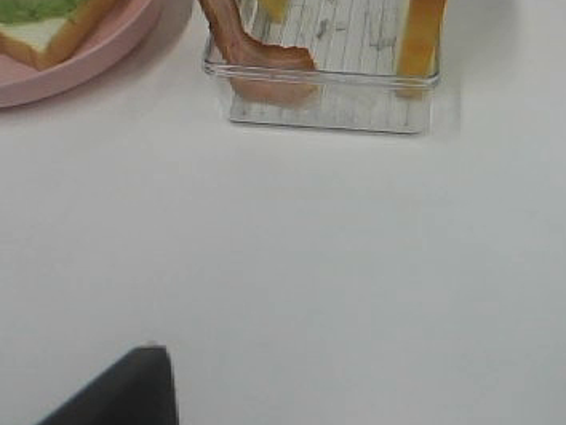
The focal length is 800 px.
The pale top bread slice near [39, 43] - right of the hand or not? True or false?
false
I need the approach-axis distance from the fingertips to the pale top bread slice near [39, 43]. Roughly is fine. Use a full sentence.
Along the gripper's pointing direction, the pale top bread slice near [39, 43] lies ahead of the fingertips by 38 centimeters.
